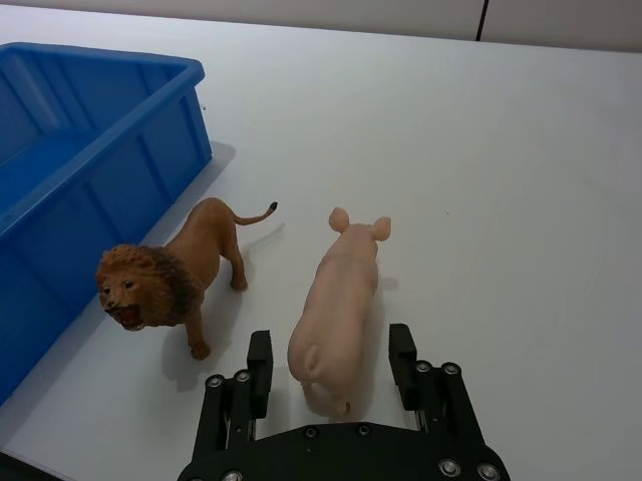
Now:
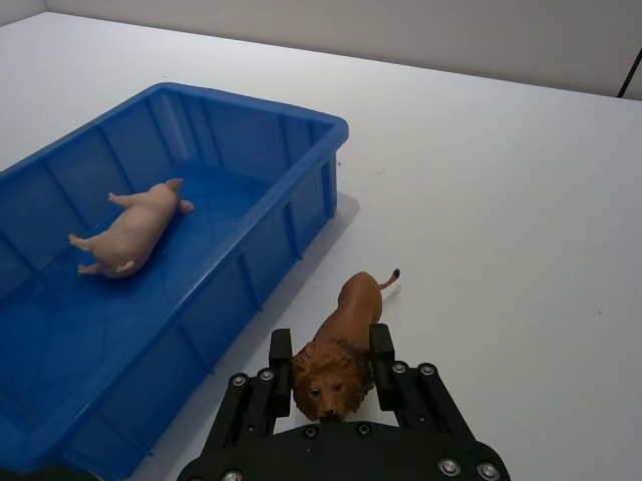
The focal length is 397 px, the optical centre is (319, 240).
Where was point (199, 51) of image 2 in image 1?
[72, 28]
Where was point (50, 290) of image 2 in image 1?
out of view
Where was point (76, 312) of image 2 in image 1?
out of view
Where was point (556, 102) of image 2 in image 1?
[421, 48]
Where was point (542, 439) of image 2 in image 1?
[395, 319]
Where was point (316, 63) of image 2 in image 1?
[197, 31]
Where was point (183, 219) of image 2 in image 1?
hidden
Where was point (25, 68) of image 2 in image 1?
out of view
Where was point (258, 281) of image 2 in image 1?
[122, 220]
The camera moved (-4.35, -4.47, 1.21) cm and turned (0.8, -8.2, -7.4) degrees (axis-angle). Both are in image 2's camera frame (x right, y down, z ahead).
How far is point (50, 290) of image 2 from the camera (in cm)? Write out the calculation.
Match in image 1: out of view, so can't triangulate
Depth ≈ 26.5 cm
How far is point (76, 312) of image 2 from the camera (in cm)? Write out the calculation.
Match in image 1: out of view, so can't triangulate
Depth ≈ 25.2 cm
